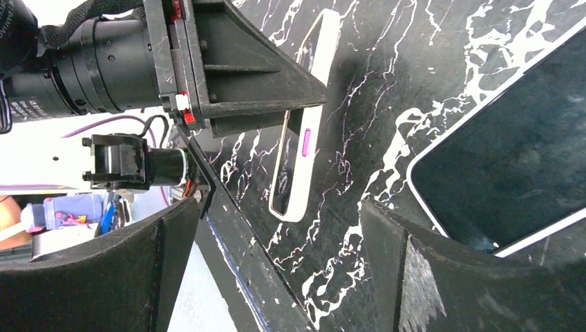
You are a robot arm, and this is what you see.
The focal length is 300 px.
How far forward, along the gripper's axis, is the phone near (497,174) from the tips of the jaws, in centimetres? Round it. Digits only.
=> 2
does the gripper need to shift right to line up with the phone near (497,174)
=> yes
